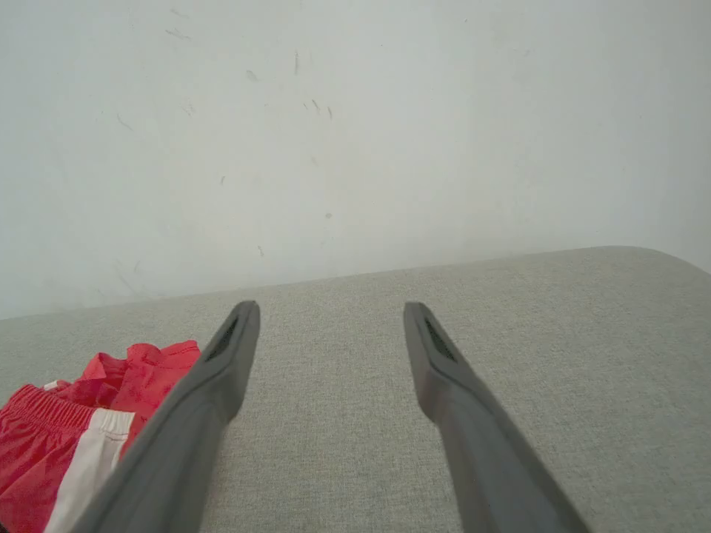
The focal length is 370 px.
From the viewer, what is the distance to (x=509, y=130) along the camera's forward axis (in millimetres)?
534

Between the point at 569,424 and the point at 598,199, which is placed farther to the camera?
the point at 598,199

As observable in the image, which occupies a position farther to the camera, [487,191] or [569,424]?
[487,191]

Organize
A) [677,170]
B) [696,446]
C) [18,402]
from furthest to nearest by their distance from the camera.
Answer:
[677,170] → [696,446] → [18,402]

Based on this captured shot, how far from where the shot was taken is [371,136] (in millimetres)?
529

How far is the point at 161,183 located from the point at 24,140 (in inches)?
8.31

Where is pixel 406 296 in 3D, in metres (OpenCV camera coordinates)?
(0.058, 0.034, 0.419)

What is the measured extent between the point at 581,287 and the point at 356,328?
0.803 ft

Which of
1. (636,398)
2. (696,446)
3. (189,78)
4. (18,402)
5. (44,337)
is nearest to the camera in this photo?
(18,402)

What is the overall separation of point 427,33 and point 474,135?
15.0cm

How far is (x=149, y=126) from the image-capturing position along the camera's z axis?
19.95 inches

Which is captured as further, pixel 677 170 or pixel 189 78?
pixel 677 170

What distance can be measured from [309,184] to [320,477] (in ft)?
1.391

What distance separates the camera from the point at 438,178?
0.567 metres

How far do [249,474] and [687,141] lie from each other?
721 millimetres

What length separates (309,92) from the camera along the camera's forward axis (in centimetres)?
49.5

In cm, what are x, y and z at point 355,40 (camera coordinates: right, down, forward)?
(0.0, -29.1, 46.6)

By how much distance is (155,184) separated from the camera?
1.809 ft

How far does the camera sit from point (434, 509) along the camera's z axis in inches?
8.36

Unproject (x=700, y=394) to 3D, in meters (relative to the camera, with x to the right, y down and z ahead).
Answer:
(0.245, 0.091, 0.263)

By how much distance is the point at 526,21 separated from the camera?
46.4 centimetres

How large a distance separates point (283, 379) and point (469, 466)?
0.873 feet

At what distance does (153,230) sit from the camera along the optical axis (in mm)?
592
